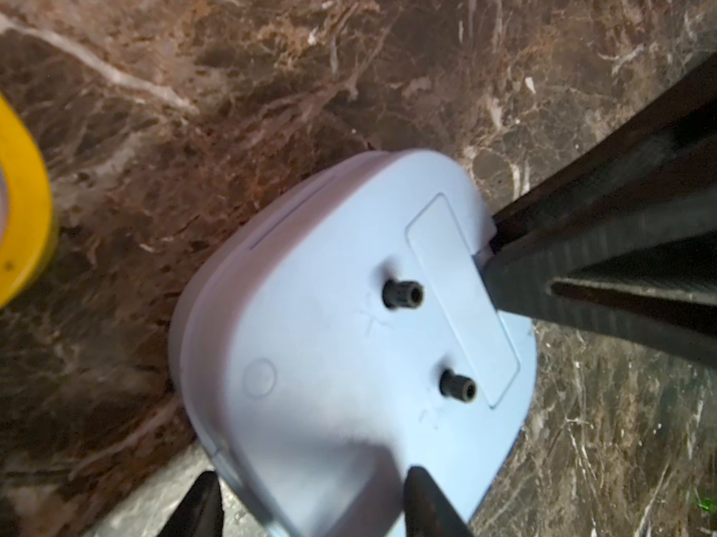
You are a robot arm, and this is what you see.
The alarm @ (x=342, y=359) — how much sideways and how much up or down to line up? (in millimeters) Tell me briefly.
Slide 7 mm to the right and 31 mm up.
Tell me the sideways distance I'd have to cover to line up with the flush oblong battery cover @ (x=462, y=296). (in millimeters) Tell me briefly.
Roughly 40 mm to the right for the flush oblong battery cover @ (x=462, y=296).
